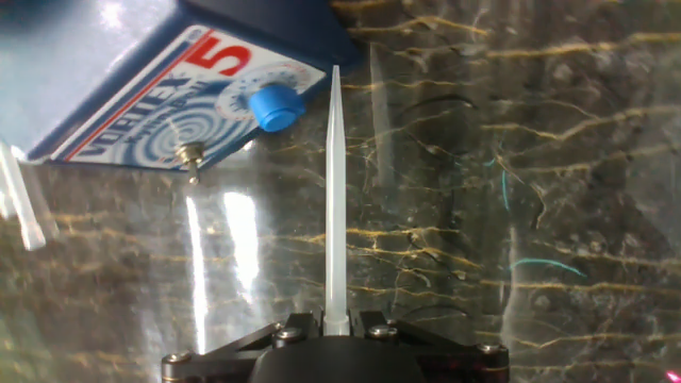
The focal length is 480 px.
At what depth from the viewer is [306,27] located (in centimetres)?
23.3

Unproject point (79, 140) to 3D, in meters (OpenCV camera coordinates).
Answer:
(-0.114, -0.020, 0.208)

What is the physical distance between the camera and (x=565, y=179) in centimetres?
28.4

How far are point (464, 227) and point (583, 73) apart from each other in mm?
113

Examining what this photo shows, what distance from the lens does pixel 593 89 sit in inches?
10.33

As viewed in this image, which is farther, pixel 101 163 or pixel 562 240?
pixel 562 240

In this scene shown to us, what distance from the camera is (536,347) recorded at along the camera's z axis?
13.08 inches

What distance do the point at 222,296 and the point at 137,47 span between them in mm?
260

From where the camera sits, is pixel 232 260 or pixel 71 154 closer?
pixel 71 154

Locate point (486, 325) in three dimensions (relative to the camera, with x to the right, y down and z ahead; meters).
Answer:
(0.099, 0.096, 0.336)

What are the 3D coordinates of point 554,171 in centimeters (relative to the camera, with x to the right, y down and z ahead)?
(12.4, -0.9, 28.4)

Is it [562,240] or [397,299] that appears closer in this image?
[562,240]

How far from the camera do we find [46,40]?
0.18m

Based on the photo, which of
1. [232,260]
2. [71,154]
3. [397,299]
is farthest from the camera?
[232,260]

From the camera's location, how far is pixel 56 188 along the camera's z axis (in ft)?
1.28

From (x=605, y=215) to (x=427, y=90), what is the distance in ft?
0.42

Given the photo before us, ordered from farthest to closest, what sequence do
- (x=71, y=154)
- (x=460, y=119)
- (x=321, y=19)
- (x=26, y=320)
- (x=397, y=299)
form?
1. (x=26, y=320)
2. (x=397, y=299)
3. (x=460, y=119)
4. (x=321, y=19)
5. (x=71, y=154)

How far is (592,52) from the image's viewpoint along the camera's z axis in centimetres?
25.6

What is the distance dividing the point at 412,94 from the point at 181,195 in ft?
0.62

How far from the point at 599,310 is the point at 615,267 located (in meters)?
0.03

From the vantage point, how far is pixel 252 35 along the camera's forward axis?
19.2cm

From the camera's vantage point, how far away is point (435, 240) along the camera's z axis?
32.1 cm

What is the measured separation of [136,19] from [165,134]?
0.08 meters
